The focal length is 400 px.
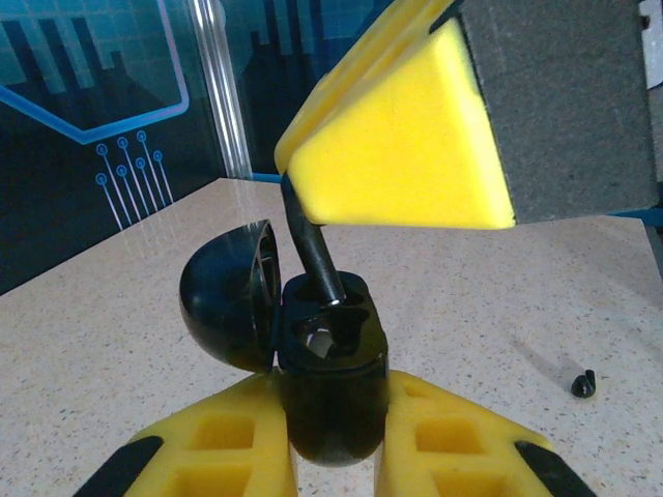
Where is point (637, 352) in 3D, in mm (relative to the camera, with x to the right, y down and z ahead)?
(249, 85, 325)

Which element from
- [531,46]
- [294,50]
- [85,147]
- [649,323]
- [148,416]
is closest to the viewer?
[531,46]

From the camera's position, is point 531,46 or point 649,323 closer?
point 531,46

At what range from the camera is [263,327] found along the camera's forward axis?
7.0 cm

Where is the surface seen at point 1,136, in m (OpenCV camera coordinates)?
(-0.399, -0.135, 0.483)

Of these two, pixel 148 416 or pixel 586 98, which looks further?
pixel 148 416

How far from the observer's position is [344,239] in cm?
54.0

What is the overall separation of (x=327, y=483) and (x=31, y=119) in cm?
55.4

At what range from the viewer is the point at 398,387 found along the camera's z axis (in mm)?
75

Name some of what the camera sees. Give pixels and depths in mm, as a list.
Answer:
- black charging case [329, 347]: 78 mm
- small black earbud [585, 384]: 290 mm

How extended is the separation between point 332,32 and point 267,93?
169 mm

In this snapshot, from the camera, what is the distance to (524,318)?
0.37 m

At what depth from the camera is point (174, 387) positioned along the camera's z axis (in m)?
0.34

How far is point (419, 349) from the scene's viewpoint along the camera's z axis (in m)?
0.35

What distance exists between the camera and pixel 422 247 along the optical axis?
0.50 m

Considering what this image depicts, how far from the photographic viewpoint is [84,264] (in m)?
0.55

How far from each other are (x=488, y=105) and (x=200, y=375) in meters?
0.35

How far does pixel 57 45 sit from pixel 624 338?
72.3 cm
